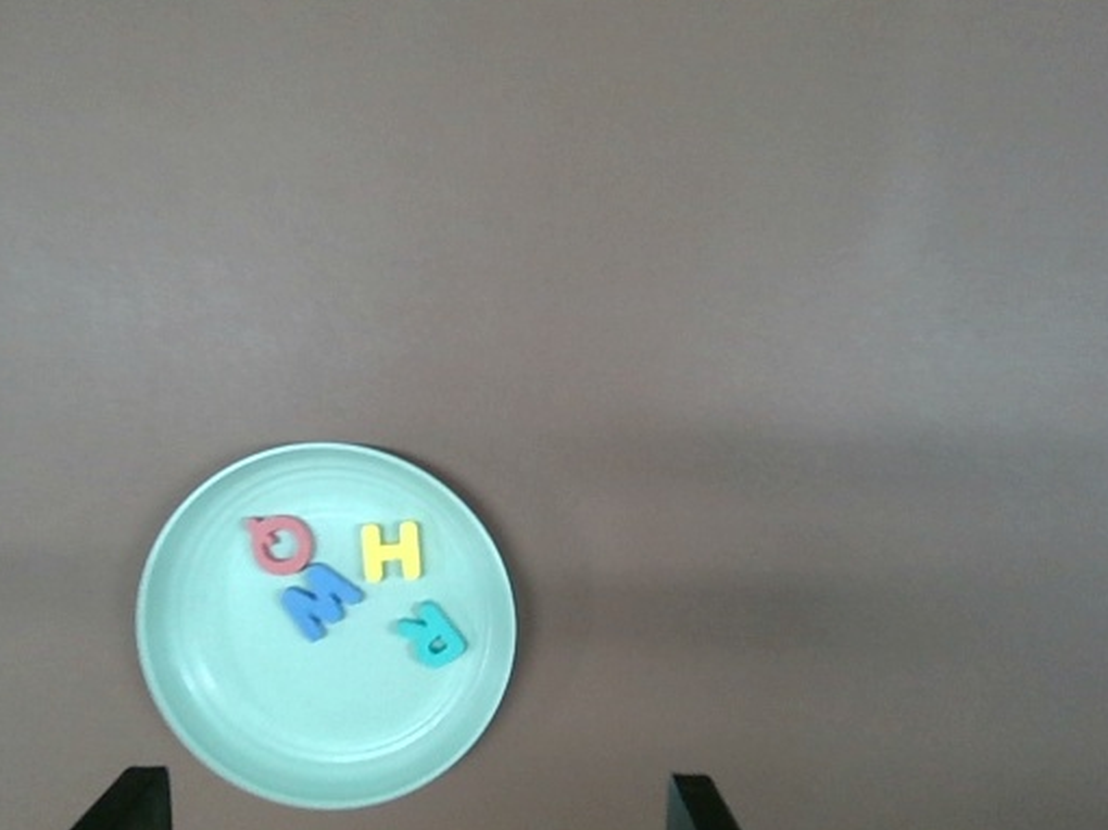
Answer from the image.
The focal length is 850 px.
With pixel x increasing to the right, is the image centre's x minus the mint green plate seen at (329, 722)'s x-coordinate positive or negative?
Answer: positive
Using clock directions with 12 straight ahead, is the yellow H-shaped letter seen at (376, 552) nearer 3 o'clock or 9 o'clock for someone behind the camera facing the same way?
Answer: 9 o'clock
From the point of view of a person staring straight into this camera, is the yellow H-shaped letter seen at (376, 552) toward their left or right?
Answer: right
